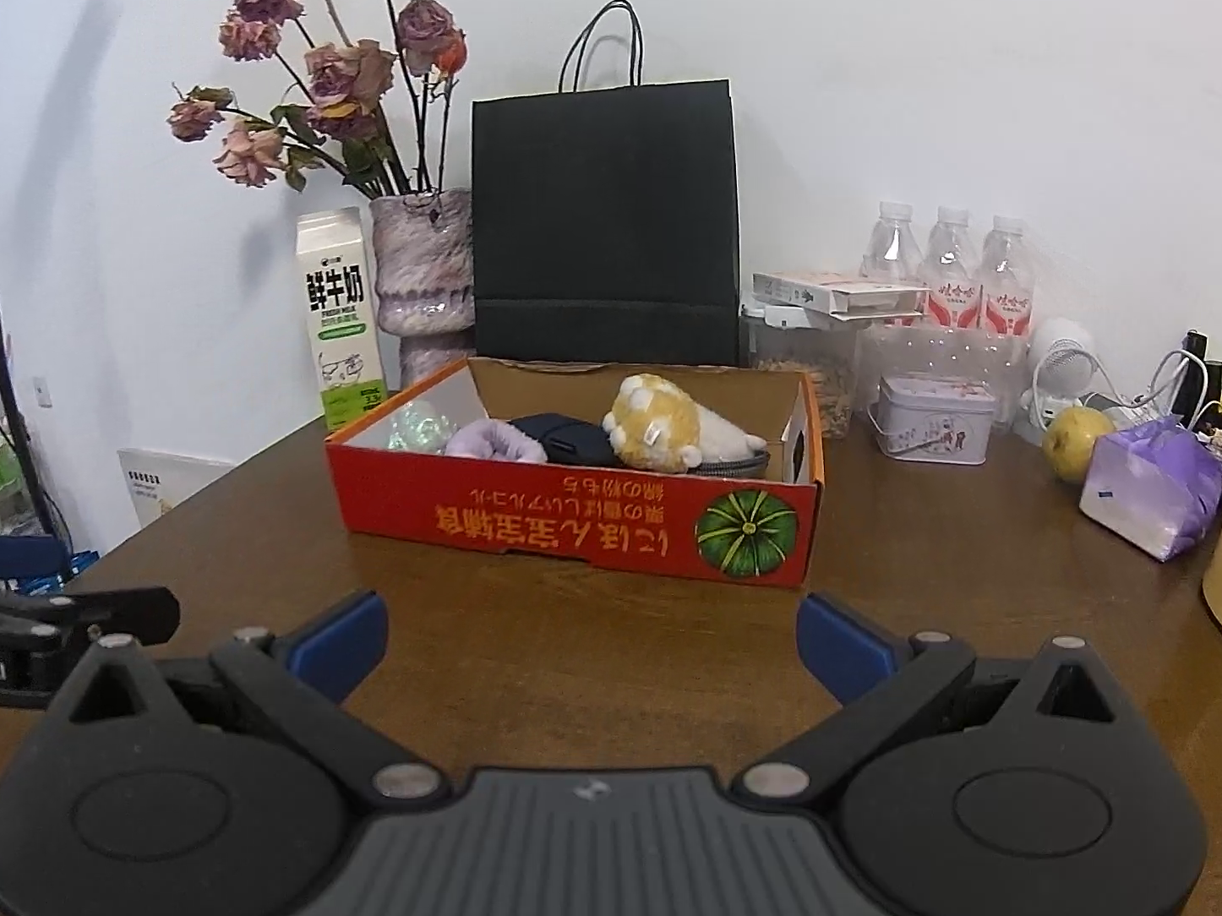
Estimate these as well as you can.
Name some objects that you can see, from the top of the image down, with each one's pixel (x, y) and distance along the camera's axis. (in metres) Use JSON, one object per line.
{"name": "dried pink rose", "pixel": [240, 39], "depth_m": 0.467}
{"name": "dried pink rose", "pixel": [362, 73], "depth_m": 0.455}
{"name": "dried pink rose", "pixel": [191, 119], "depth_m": 0.521}
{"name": "dried pink rose", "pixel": [249, 157], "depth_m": 0.483}
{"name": "black paper bag", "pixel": [606, 222], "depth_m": 0.539}
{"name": "flower vase", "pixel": [422, 242], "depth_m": 0.583}
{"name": "clear plastic bottle", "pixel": [892, 254], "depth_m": 0.554}
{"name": "clear plastic bottle", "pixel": [949, 269], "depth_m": 0.545}
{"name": "clear plastic bottle", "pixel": [1006, 275], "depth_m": 0.509}
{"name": "milk carton", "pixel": [338, 305], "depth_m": 0.597}
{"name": "clear plastic container", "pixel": [826, 349], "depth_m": 0.531}
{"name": "yellow white plush toy", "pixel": [652, 424], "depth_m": 0.399}
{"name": "purple scrunchie", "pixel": [487, 438], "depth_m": 0.444}
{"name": "red cardboard box", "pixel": [752, 531], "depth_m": 0.347}

